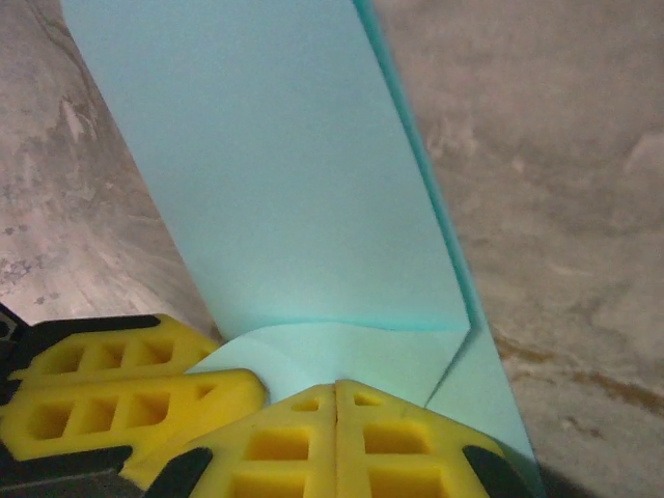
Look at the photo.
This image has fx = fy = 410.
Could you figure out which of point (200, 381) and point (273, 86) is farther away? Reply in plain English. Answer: Point (200, 381).
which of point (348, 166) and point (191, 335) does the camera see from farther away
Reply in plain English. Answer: point (191, 335)
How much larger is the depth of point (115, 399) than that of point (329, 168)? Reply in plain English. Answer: Approximately 1.5 inches.
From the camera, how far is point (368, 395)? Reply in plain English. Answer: That's 3.2 inches.
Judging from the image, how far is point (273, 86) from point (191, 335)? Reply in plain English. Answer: It comes to 3.4 inches.
